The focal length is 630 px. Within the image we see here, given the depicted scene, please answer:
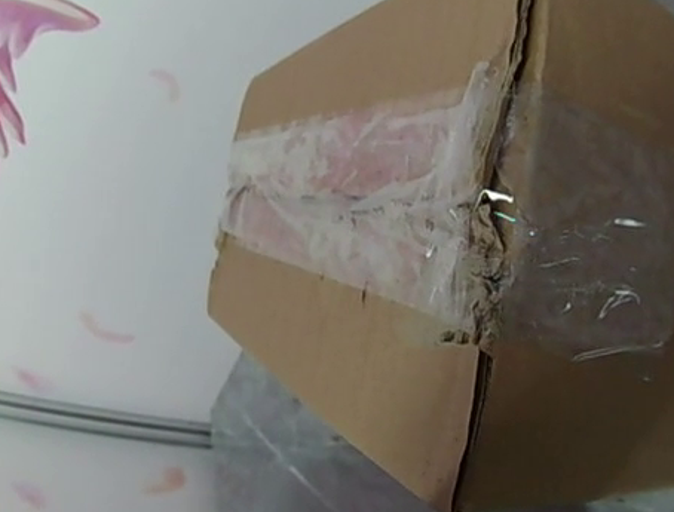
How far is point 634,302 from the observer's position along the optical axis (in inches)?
5.28

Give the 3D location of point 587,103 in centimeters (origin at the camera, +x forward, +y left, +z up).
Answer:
(12.5, -5.4, 3.3)

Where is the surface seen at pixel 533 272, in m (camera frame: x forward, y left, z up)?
(0.120, -0.039, -0.003)

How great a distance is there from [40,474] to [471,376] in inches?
32.50

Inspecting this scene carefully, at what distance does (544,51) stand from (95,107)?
1.667 feet

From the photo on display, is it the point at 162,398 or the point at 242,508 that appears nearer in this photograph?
the point at 242,508

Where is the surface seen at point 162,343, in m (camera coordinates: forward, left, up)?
(0.776, 0.221, -0.112)

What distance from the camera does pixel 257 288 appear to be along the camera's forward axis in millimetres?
251

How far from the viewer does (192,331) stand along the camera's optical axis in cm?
76.8

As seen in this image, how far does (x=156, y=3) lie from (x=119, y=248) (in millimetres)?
284

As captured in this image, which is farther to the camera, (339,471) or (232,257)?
(339,471)

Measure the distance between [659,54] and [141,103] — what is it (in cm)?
49.5

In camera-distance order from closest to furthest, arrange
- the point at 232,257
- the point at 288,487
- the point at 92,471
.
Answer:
1. the point at 232,257
2. the point at 288,487
3. the point at 92,471

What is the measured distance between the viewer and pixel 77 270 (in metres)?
0.67

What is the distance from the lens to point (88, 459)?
81.1 cm

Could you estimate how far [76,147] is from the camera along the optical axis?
1.859 feet

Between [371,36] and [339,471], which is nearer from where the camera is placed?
[371,36]

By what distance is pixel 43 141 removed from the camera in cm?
55.6

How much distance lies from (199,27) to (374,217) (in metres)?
0.41

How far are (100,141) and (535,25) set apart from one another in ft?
1.72

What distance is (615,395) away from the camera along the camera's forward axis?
13.4 centimetres

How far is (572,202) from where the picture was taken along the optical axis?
0.406ft

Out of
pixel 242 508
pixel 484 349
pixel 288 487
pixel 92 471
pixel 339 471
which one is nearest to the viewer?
pixel 484 349
